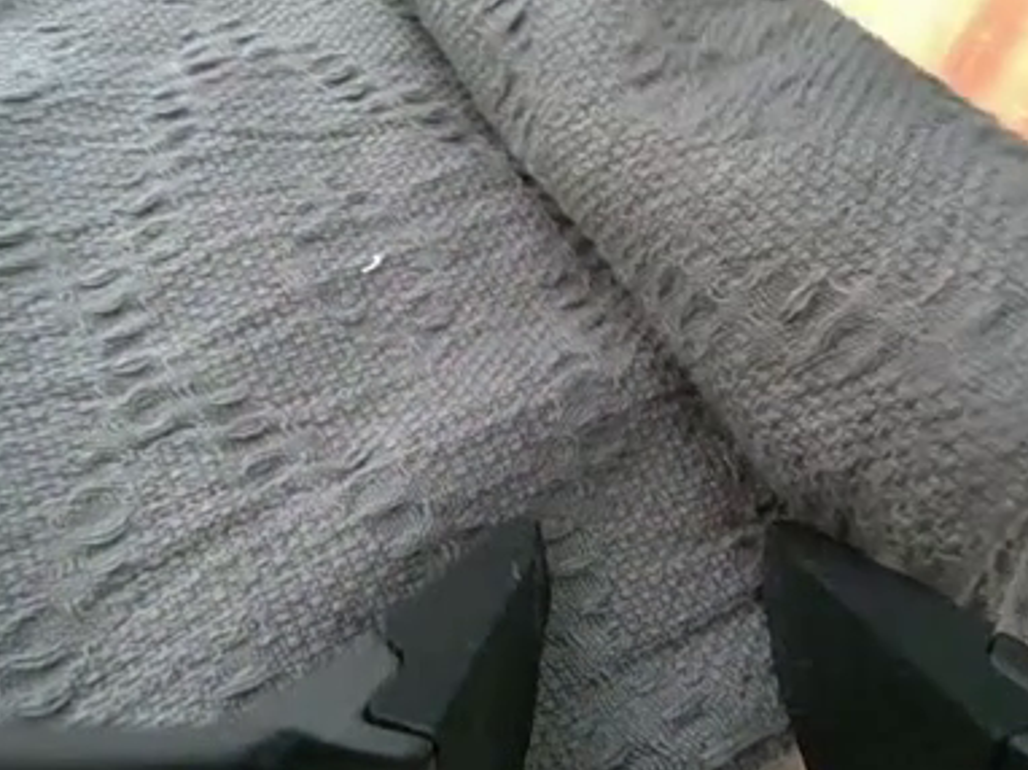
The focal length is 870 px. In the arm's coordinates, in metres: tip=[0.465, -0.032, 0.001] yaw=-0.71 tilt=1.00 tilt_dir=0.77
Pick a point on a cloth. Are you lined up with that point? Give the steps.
Cloth: at (297, 246)
Spot straight below the gripper: (656, 586)
Gap right in the picture ≈ -0.055 m
Gap up in the picture ≈ 0.050 m
Picture right, in the arm's axes = (cos(yaw), sin(yaw)) = (cos(-0.71), sin(-0.71)) = (0.758, -0.652)
Picture up, in the arm's axes = (-sin(yaw), cos(yaw)) = (0.652, 0.758)
Move = gap right × picture right + gap up × picture up = -0.055 × (0.758, -0.652) + 0.050 × (0.652, 0.758) = (-0.009, 0.074) m
Goal = tip + move = (0.465, -0.032) + (-0.009, 0.074) = (0.456, 0.042) m
Length of the move = √((-0.009)² + 0.074²) = 0.075 m
Lined up (within 0.02 m)? 0.075 ≥ 0.02, so no
